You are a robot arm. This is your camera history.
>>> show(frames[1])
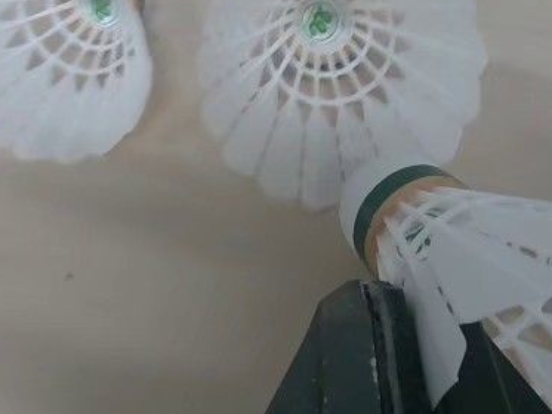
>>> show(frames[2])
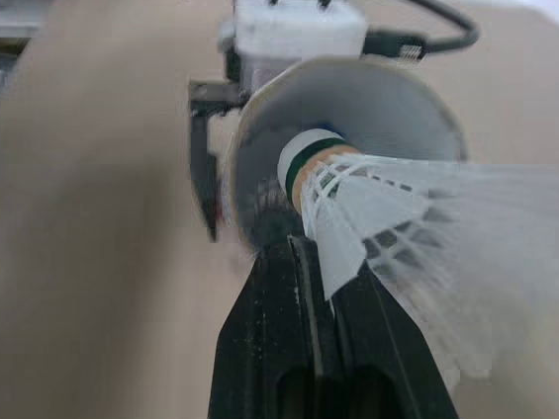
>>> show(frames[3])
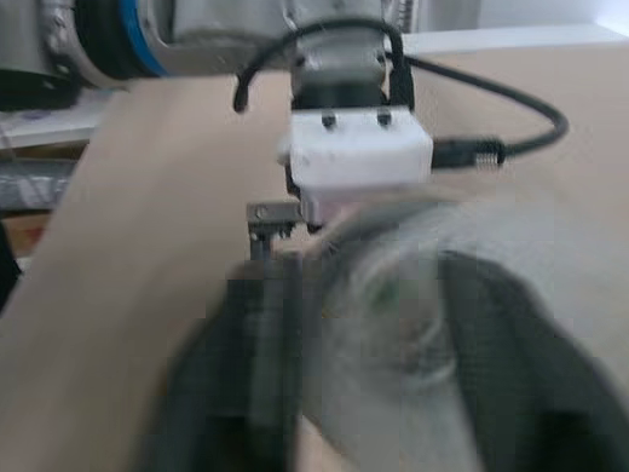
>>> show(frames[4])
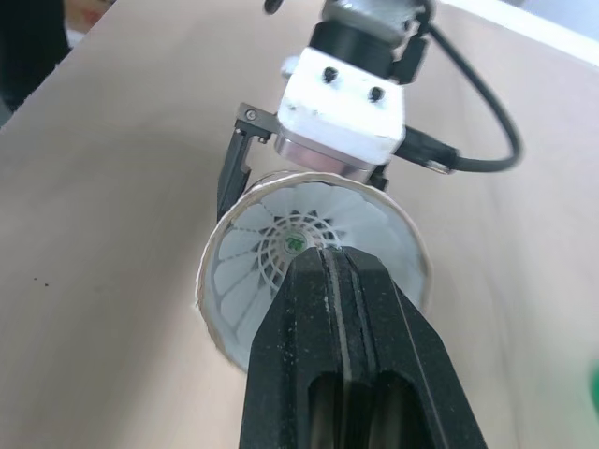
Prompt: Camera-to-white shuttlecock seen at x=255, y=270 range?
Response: 133 mm

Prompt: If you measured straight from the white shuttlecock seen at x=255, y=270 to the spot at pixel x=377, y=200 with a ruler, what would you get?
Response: 49 mm

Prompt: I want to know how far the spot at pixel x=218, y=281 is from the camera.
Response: 121 mm

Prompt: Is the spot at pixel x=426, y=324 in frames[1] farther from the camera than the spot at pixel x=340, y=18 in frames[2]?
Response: no

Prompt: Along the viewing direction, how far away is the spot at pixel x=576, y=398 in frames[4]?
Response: 269 mm

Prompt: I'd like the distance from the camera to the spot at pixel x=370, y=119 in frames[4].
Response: 135 mm

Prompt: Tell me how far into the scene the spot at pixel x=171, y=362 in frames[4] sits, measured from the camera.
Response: 206 mm

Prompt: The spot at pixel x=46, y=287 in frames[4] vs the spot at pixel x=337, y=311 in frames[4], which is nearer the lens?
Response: the spot at pixel x=337, y=311 in frames[4]

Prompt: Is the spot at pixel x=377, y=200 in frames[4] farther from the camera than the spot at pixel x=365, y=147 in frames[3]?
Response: no

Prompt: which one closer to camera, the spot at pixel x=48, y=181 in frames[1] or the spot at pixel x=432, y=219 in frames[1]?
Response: the spot at pixel x=432, y=219 in frames[1]

